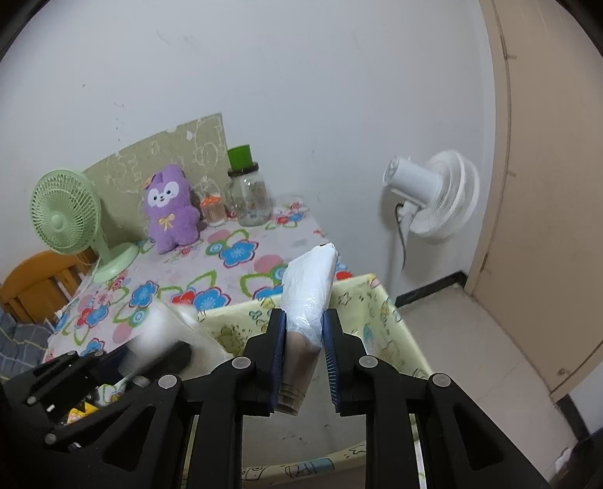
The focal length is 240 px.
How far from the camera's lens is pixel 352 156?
67.9cm

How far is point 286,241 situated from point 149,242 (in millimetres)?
427

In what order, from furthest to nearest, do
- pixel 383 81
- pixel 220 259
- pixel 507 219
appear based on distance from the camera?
1. pixel 507 219
2. pixel 383 81
3. pixel 220 259

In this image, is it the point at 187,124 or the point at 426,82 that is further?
the point at 426,82

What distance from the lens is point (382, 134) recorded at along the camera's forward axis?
2.165 ft

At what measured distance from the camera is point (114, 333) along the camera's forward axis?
1.045 ft

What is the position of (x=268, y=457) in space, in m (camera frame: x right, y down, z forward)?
(-0.032, 0.198, 0.157)

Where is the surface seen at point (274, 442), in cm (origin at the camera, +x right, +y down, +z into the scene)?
(-2.6, 18.8, 17.0)

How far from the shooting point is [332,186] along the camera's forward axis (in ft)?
2.344

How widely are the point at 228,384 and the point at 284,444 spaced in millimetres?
177

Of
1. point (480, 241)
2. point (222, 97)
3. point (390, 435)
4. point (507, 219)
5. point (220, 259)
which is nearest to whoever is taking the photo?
point (390, 435)

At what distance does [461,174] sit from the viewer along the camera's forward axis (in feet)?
1.616

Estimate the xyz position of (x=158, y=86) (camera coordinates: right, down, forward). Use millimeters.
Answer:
(-370, -419, 443)

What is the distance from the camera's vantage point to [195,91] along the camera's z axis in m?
0.484

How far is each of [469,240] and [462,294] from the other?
0.353 m

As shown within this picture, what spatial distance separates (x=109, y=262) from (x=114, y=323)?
0.249m

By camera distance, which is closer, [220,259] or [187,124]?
[220,259]

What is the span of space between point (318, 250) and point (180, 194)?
20.12 inches

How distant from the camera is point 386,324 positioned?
18.7cm

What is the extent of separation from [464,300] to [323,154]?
112.1cm

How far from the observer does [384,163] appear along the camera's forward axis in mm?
713

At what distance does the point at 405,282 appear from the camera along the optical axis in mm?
1046

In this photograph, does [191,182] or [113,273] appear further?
[191,182]
